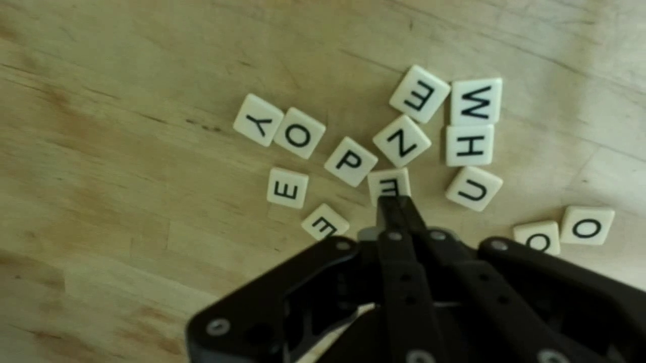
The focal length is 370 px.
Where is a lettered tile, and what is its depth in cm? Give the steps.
Location: (422, 91)
Edge pixels: (407, 114), (432, 74)
Size in pixels = √((432 - 407)² + (114 - 74)²) = 47 px
Actual size ≈ 1.8 cm
Distance from the camera = focal length · actual size / size in pixels = 370 · 1.8 / 47 = 14.2 cm
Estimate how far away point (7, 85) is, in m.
0.18
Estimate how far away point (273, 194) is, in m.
0.18
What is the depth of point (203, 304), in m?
0.24
